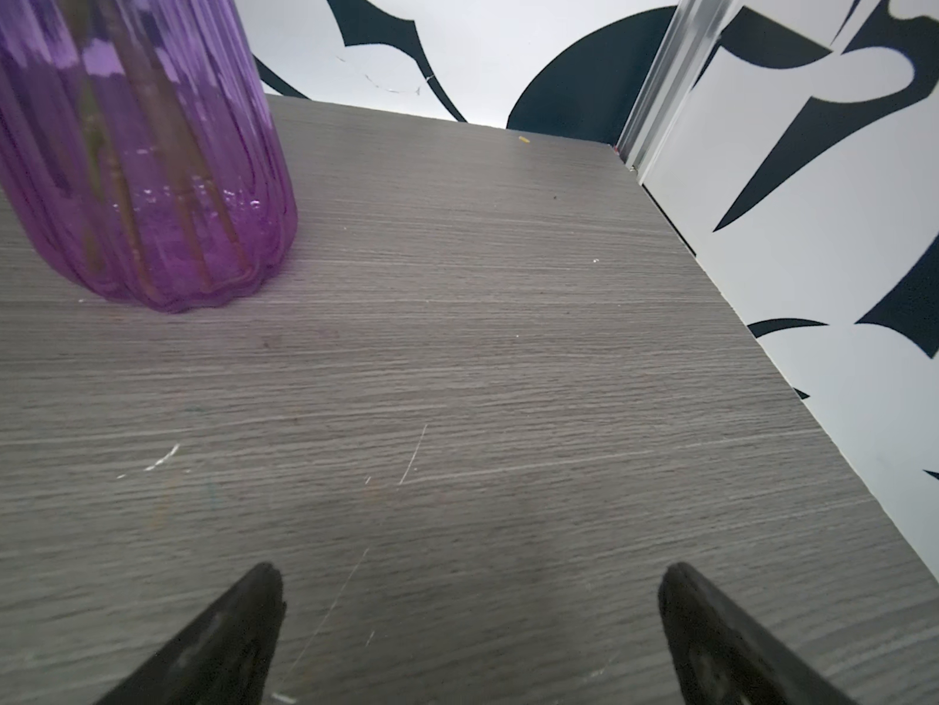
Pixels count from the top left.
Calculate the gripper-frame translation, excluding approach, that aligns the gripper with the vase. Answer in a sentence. Pointing the fingers straight at the vase calls for a shift of 11.5 centimetres to the left and 10.1 centimetres up.
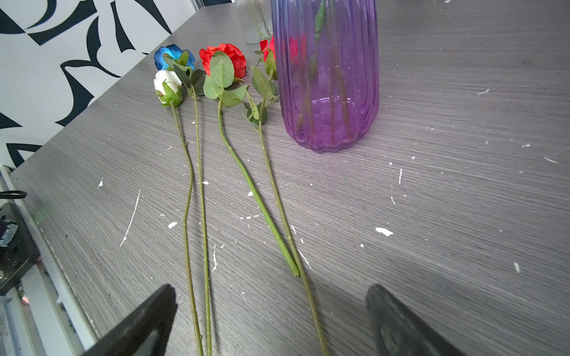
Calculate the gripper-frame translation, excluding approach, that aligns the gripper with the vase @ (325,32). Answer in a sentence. Pointing the fingers straight at the vase @ (325,32) calls for a shift of 4.5 centimetres to the right and 11.4 centimetres up.
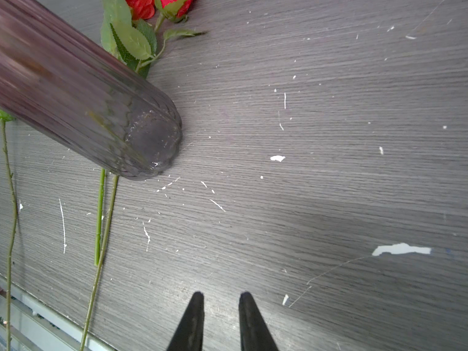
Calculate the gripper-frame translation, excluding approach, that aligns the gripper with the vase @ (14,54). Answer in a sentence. Pointing the fingers straight at the vase calls for a shift of 13.2 centimetres to the left and 9.8 centimetres up.
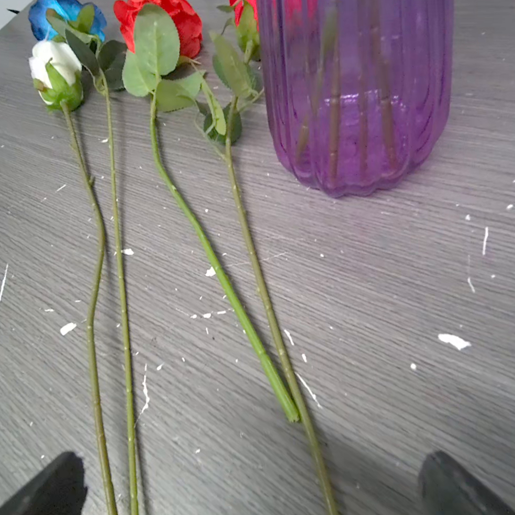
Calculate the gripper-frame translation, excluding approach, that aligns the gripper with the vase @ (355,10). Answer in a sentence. Pointing the fingers straight at the vase @ (355,10) calls for a shift of 4.7 centimetres to the right and 11.3 centimetres up.
